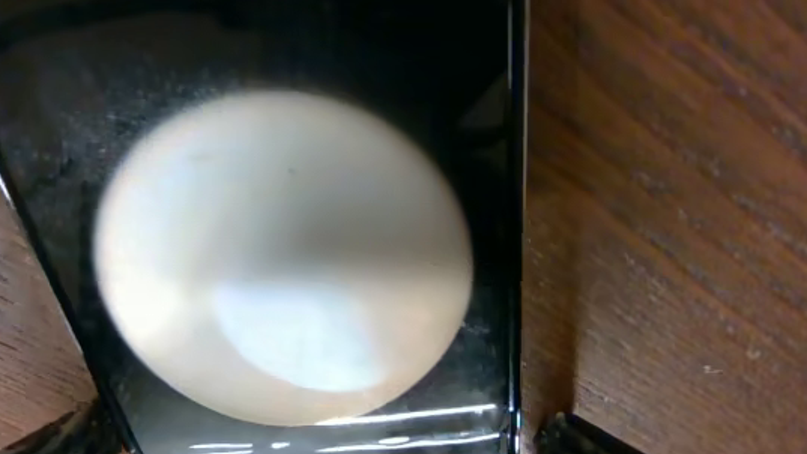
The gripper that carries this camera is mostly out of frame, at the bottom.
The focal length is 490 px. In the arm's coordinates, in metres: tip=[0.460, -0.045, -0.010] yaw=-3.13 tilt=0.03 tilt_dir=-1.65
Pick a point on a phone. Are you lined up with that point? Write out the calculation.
Phone: pixel (286, 278)
Where the gripper would land: (334, 436)
Offset right in the image ≈ -0.007 m
Offset up in the image ≈ 0.040 m
Image right, in the arm's axes = (cos(yaw), sin(yaw)) = (cos(-3.13), sin(-3.13)) = (-1.000, -0.012)
Image up, in the arm's axes = (-sin(yaw), cos(yaw)) = (0.012, -1.000)
Move = offset right × image right + offset up × image up = -0.007 × (-1.000, -0.012) + 0.040 × (0.012, -1.000) = (0.007, -0.040) m
New position = tip + move = (0.460, -0.045) + (0.007, -0.040) = (0.467, -0.085) m
Length of the move = √(0.007² + (-0.040)²) = 0.041 m
Lined up (within 0.02 m)? 0.041 ≥ 0.02, so no
